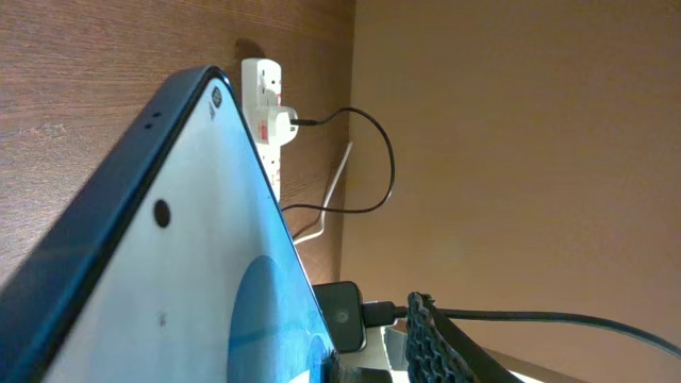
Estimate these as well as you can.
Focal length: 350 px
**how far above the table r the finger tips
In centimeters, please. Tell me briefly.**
The tips are 25.9cm up.

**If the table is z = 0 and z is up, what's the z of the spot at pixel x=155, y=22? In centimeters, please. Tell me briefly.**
Its height is 0.0cm.

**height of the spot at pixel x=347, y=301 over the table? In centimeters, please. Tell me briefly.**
Its height is 22.6cm.

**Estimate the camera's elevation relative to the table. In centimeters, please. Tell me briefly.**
It's 28.6cm up.

